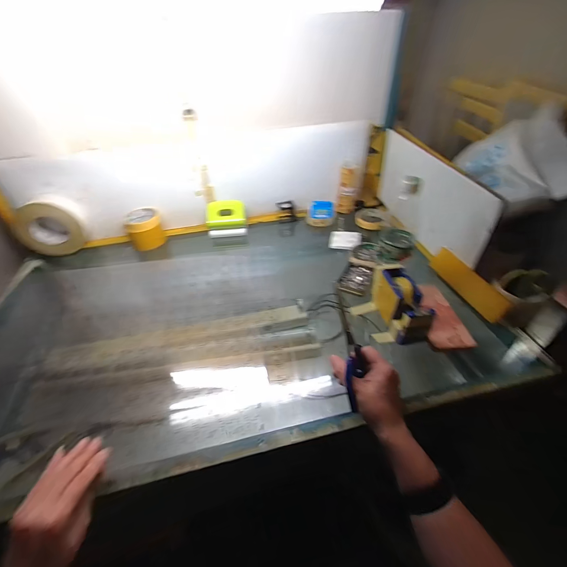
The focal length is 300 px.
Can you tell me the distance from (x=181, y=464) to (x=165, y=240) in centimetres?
59.0

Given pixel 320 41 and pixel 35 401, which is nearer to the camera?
pixel 35 401

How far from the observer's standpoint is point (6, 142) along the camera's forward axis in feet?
2.132

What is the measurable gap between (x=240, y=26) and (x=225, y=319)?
73.5 cm

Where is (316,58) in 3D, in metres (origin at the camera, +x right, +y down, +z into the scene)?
(0.086, -0.582, 0.776)

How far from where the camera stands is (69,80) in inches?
26.38

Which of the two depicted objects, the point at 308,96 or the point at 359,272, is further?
the point at 308,96

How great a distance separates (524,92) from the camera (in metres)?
0.613

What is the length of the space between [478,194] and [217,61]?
714 mm

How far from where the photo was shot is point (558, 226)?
1.841 feet

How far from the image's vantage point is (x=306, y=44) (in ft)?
2.489

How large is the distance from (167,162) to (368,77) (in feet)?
1.912

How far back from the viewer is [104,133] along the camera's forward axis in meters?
0.747

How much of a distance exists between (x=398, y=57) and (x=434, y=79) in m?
0.205

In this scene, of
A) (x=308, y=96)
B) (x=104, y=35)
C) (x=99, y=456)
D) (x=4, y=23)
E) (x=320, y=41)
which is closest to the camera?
(x=99, y=456)

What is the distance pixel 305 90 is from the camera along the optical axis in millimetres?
826

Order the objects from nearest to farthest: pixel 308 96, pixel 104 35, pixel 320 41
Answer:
pixel 104 35 < pixel 320 41 < pixel 308 96

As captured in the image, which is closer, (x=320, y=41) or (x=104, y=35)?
(x=104, y=35)

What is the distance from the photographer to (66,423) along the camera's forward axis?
621 mm

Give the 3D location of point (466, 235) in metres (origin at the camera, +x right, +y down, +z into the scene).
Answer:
(0.361, -0.095, 0.591)

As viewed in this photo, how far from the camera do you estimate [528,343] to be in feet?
1.732

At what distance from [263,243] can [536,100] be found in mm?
704

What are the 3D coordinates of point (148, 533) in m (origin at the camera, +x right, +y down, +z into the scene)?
(-0.238, 0.441, 0.528)
